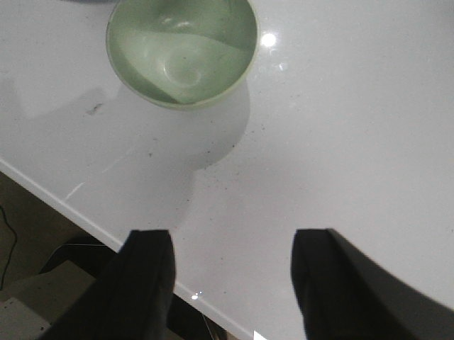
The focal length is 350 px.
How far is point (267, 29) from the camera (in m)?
0.375
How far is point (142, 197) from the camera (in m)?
0.338
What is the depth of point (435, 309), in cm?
7.2
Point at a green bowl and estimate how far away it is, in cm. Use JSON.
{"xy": [182, 49], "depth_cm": 35.4}
